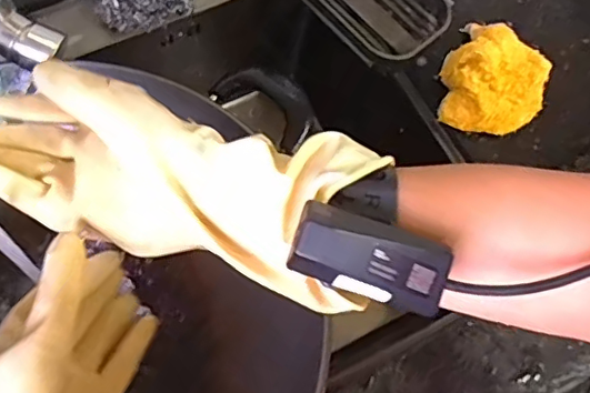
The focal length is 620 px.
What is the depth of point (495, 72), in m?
0.512
